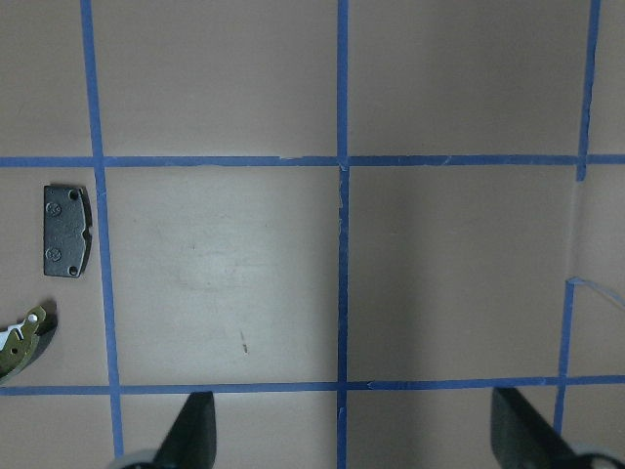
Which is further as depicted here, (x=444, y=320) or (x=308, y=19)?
(x=444, y=320)

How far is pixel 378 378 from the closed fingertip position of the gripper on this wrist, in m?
0.345

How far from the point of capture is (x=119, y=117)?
0.438 metres

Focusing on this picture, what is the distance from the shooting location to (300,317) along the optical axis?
47.4 centimetres

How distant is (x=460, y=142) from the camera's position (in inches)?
17.74

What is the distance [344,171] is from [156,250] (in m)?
0.205

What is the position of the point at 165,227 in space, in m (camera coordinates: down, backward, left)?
(-0.009, -0.455, 0.150)

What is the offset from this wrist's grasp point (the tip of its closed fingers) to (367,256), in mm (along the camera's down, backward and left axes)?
(-37, -306, -42)

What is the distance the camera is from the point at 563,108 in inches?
17.64

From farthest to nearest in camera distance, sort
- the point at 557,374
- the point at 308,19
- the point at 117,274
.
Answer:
the point at 557,374 → the point at 117,274 → the point at 308,19

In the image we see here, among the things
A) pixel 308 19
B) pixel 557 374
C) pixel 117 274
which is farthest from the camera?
pixel 557 374

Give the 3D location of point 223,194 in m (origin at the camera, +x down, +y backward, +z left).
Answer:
(-0.041, -0.452, 0.092)

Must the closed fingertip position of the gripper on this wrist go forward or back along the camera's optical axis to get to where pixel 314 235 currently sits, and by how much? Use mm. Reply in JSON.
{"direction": "forward", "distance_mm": 301}

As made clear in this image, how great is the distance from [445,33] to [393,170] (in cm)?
13.8

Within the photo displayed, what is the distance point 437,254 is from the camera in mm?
468

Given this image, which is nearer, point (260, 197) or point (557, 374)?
point (260, 197)

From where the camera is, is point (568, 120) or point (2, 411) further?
point (2, 411)

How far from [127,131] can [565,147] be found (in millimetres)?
434

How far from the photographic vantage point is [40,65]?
42.8 centimetres

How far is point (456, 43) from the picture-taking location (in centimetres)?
43.6

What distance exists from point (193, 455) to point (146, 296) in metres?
0.372

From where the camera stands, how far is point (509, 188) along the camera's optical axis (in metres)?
0.459

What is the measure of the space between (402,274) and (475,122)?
167 mm

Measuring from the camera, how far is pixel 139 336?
472 millimetres

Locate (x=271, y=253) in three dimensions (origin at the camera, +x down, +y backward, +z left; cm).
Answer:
(1.8, -46.3, 4.4)

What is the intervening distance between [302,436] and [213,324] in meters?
0.158

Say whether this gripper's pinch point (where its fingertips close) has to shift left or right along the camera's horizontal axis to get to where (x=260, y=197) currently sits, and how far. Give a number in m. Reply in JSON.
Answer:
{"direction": "left", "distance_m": 0.067}
